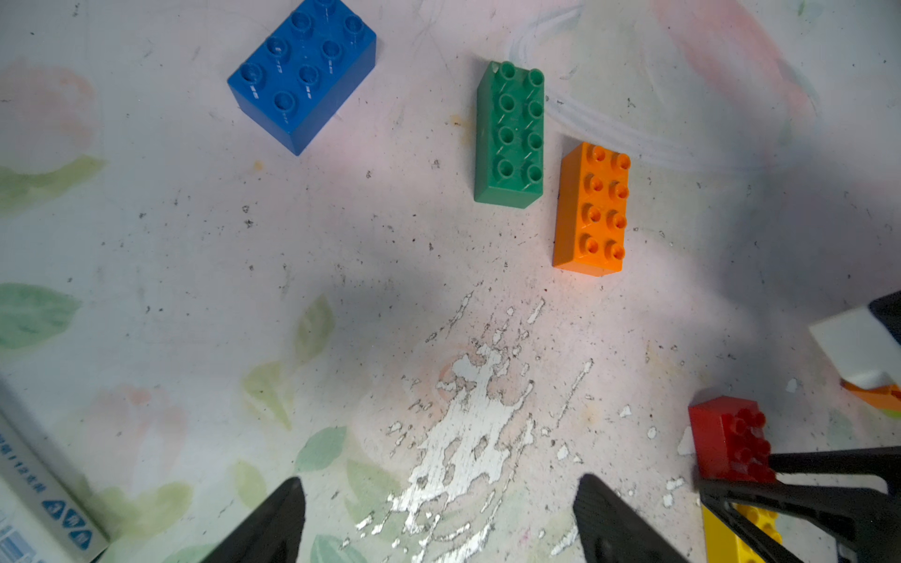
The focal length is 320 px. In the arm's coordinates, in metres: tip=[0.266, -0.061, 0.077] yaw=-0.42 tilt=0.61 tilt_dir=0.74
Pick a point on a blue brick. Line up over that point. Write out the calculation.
Blue brick: pixel (311, 63)
Where the gripper would land: (404, 417)
Error right in the image ≈ -0.046 m
Error up in the image ≈ 0.156 m
Image right, in the arm's axes = (cos(yaw), sin(yaw)) = (cos(-0.42), sin(-0.42)) = (0.913, -0.408)
Image up, in the arm's axes = (-sin(yaw), cos(yaw)) = (0.408, 0.913)
Move = error right * image right + error up * image up = -0.046 * (0.913, -0.408) + 0.156 * (0.408, 0.913) = (0.022, 0.161) m
New position = tip + move = (0.266, -0.061) + (0.022, 0.161) = (0.288, 0.100) m
Distance to move = sqrt(0.022^2 + 0.161^2) = 0.162 m
Lined up already (within 0.02 m)? 0.162 >= 0.02, so no
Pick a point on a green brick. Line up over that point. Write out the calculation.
Green brick: pixel (511, 88)
Where the gripper would land: (404, 417)
Error right in the image ≈ 0.053 m
Error up in the image ≈ 0.162 m
Image right, in the arm's axes = (cos(yaw), sin(yaw)) = (cos(-0.42), sin(-0.42)) = (0.913, -0.408)
Image up, in the arm's axes = (-sin(yaw), cos(yaw)) = (0.408, 0.913)
Move = error right * image right + error up * image up = 0.053 * (0.913, -0.408) + 0.162 * (0.408, 0.913) = (0.114, 0.126) m
New position = tip + move = (0.266, -0.061) + (0.114, 0.126) = (0.380, 0.065) m
Distance to move = sqrt(0.114^2 + 0.126^2) = 0.170 m
Lined up already (within 0.02 m)? 0.170 >= 0.02, so no
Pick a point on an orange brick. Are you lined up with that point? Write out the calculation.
Orange brick: pixel (589, 251)
Where the gripper would land: (404, 417)
Error right in the image ≈ 0.096 m
Error up in the image ≈ 0.081 m
Image right, in the arm's axes = (cos(yaw), sin(yaw)) = (cos(-0.42), sin(-0.42)) = (0.913, -0.408)
Image up, in the arm's axes = (-sin(yaw), cos(yaw)) = (0.408, 0.913)
Move = error right * image right + error up * image up = 0.096 * (0.913, -0.408) + 0.081 * (0.408, 0.913) = (0.121, 0.035) m
New position = tip + move = (0.266, -0.061) + (0.121, 0.035) = (0.387, -0.026) m
Distance to move = sqrt(0.121^2 + 0.035^2) = 0.126 m
Lined up (within 0.02 m)? 0.126 >= 0.02, so no
